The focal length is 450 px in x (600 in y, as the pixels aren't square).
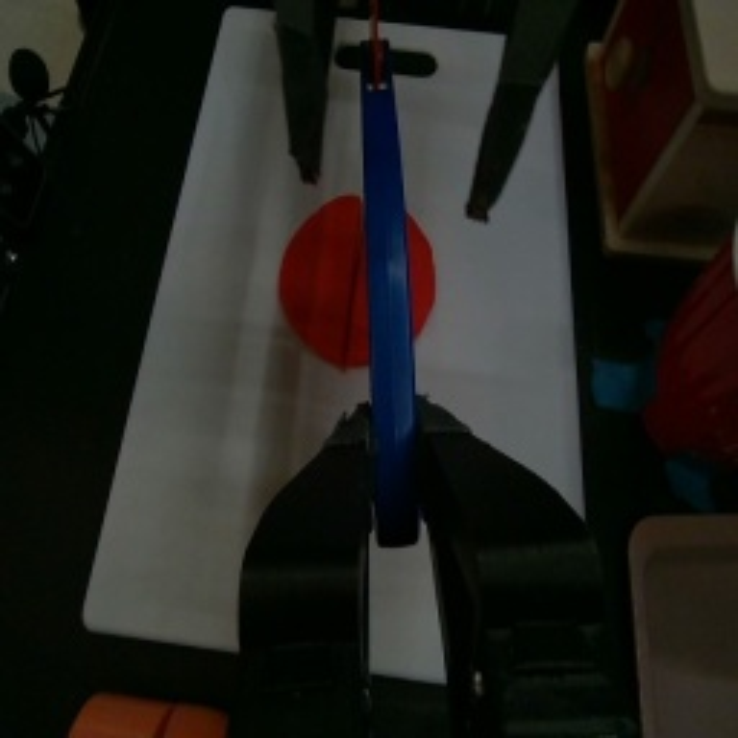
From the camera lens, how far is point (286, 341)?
0.966 ft

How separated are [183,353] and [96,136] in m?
0.165

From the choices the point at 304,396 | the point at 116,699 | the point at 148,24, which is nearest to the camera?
the point at 116,699

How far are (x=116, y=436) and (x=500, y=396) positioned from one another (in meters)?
0.237

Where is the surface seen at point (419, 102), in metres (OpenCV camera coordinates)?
(0.038, -0.158, 0.360)

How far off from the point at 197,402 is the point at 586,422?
243 mm

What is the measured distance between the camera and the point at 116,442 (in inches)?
10.68

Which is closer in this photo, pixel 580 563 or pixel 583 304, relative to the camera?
pixel 580 563

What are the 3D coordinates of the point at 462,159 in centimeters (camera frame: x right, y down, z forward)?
(6.9, -11.8, 34.3)

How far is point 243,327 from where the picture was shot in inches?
11.70

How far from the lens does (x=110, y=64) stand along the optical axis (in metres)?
0.369

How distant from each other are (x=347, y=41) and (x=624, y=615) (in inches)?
14.79

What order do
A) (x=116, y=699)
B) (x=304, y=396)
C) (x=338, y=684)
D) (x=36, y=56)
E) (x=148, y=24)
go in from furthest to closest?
(x=148, y=24), (x=36, y=56), (x=304, y=396), (x=116, y=699), (x=338, y=684)

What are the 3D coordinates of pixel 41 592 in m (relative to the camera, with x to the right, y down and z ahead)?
(-0.179, 0.092, 0.244)

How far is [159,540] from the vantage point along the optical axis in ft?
0.833

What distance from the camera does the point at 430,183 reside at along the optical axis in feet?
1.101

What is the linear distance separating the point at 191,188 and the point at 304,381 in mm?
146

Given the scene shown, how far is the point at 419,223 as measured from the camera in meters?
0.324

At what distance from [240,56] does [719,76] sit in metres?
0.333

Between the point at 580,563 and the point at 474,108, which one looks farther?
the point at 474,108

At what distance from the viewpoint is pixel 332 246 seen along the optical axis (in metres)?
0.306

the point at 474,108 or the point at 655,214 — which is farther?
the point at 474,108

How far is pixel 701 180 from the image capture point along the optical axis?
267mm
